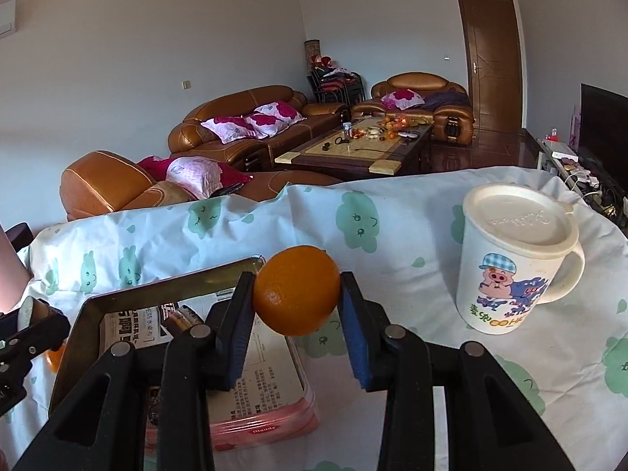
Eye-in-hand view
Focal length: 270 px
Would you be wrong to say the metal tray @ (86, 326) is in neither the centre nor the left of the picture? yes
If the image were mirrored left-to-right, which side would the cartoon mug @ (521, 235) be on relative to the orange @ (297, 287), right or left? left
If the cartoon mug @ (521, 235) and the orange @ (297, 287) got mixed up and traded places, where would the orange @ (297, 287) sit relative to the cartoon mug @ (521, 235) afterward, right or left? right
